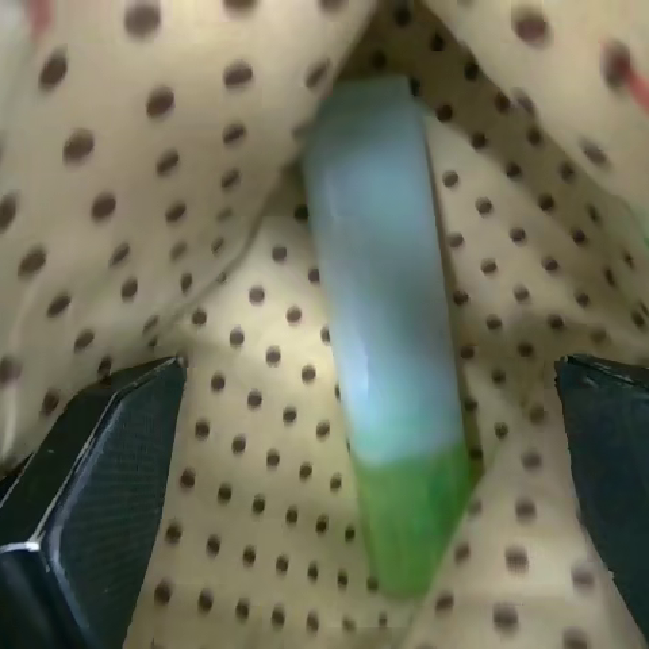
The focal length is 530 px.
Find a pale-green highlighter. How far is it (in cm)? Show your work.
Position in the image: (387, 352)
Opposite edges: (333, 346), (450, 328)
Size in pixels = √((450 - 333)² + (346 - 328)²) = 118 px
True size ≈ 2.6 cm
Distance from the camera = focal length × true size / size in pixels = 530 × 2.6 / 118 = 11.7 cm
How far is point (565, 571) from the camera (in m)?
0.090
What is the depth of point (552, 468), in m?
0.105
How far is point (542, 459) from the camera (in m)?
0.108
